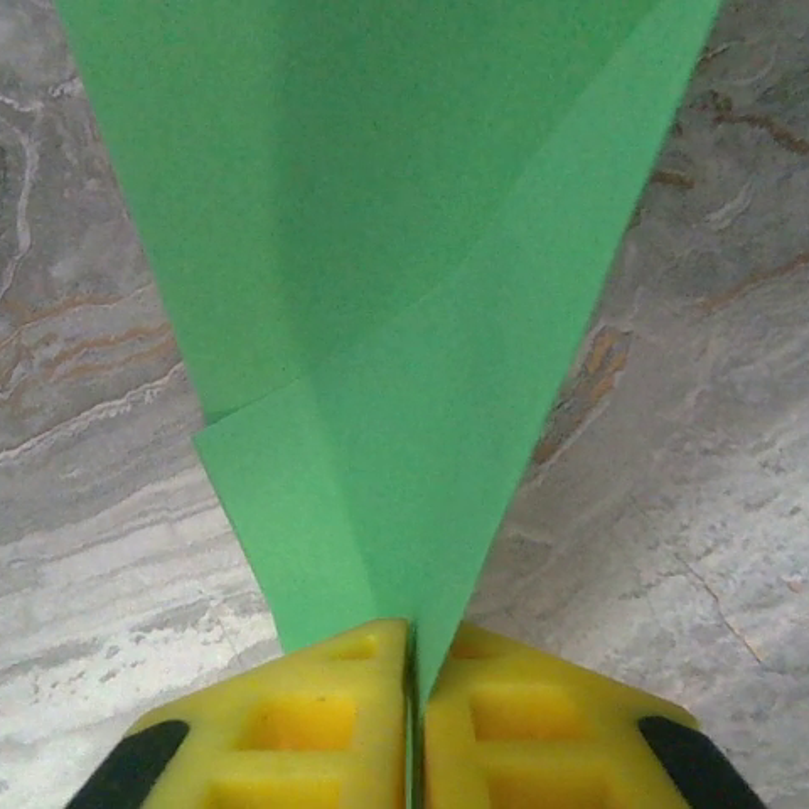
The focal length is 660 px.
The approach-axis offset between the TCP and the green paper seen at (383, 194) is 4cm.
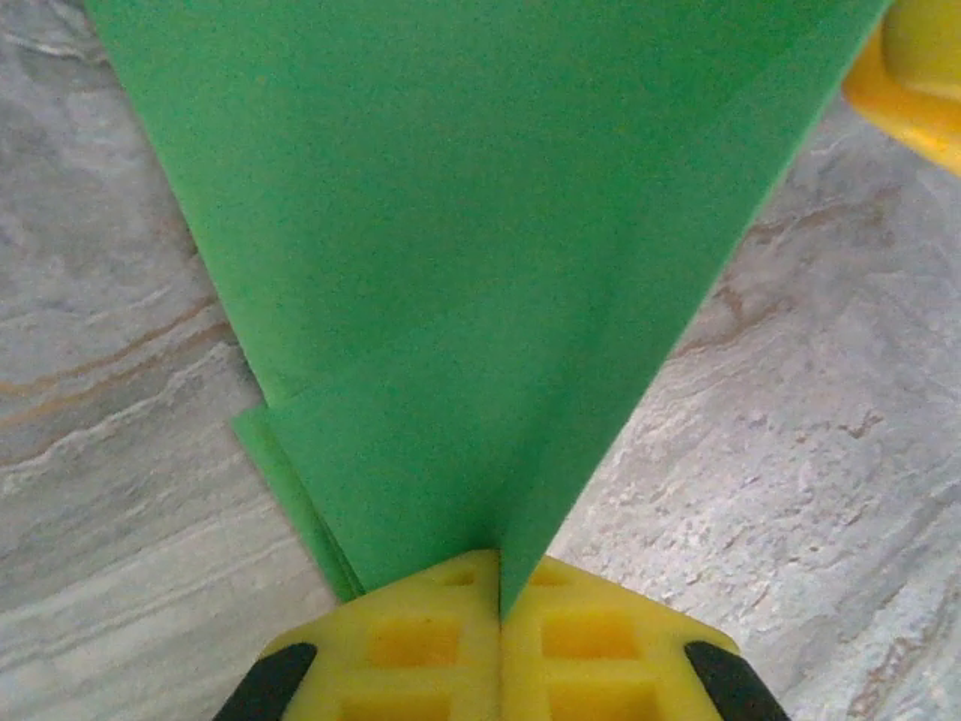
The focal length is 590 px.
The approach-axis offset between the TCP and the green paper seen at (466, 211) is 2cm.
